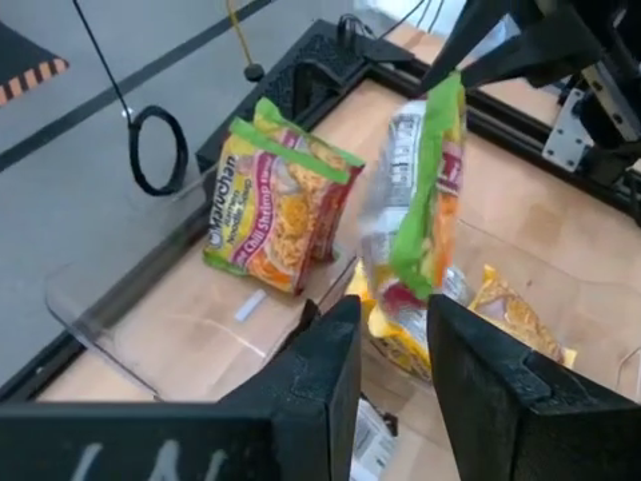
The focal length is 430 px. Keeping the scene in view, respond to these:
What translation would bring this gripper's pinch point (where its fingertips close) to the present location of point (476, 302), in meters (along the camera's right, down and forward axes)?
(0.118, 0.035, 0.266)

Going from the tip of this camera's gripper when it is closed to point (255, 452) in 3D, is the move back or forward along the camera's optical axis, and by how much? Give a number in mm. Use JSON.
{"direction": "back", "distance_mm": 73}

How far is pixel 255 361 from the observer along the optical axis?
1.344 ft

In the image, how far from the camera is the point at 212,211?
1.410ft

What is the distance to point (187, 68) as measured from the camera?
1918 mm

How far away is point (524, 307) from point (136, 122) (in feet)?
4.110

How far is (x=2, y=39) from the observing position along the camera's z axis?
1.883 metres

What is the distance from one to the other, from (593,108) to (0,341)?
1.453 meters

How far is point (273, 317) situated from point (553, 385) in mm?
389

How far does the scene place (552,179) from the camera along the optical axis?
572 millimetres

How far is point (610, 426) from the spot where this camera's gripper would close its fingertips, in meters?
0.070

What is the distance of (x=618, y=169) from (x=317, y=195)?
0.418m

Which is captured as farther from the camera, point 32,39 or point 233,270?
point 32,39

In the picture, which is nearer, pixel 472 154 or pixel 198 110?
pixel 472 154

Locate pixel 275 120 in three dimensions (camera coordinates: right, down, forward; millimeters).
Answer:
(-40, -109, 402)

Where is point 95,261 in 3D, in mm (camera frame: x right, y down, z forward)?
(-209, 19, 422)

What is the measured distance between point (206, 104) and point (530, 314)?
168.0 centimetres

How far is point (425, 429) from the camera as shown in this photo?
15.22 inches

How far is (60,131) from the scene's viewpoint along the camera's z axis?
1.659 meters

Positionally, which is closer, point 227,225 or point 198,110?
point 227,225

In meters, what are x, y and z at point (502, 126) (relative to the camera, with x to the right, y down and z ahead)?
(0.263, -0.165, 0.603)

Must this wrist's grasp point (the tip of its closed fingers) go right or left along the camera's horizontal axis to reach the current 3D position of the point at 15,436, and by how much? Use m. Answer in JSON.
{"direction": "left", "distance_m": 0.045}

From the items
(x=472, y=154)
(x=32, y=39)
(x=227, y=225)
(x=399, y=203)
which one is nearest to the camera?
(x=399, y=203)

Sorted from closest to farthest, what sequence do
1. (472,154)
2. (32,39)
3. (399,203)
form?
(399,203), (472,154), (32,39)

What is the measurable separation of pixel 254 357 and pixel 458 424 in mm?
348

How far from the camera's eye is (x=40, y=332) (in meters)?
1.243

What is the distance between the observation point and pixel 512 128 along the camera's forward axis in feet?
1.977
